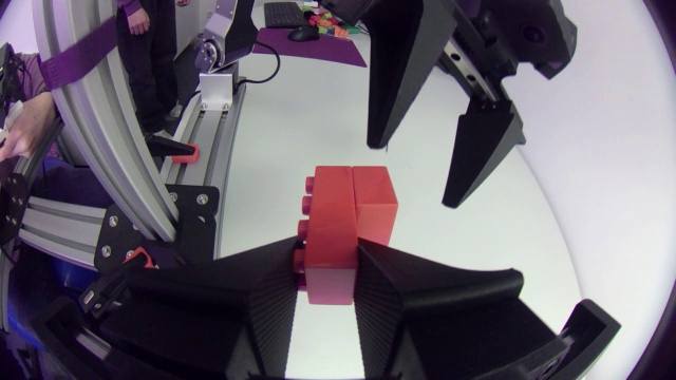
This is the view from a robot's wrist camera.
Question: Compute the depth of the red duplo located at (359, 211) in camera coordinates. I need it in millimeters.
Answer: The depth is 123 millimeters.

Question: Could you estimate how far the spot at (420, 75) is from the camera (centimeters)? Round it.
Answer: Looks like 9 centimeters.

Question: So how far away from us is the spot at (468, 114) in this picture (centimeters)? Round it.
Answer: 15 centimeters, roughly.

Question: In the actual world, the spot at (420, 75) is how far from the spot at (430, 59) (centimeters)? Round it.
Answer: Roughly 1 centimeter.

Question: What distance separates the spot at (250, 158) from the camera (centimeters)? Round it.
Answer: It's 36 centimeters away.

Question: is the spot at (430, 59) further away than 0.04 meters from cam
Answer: Yep.

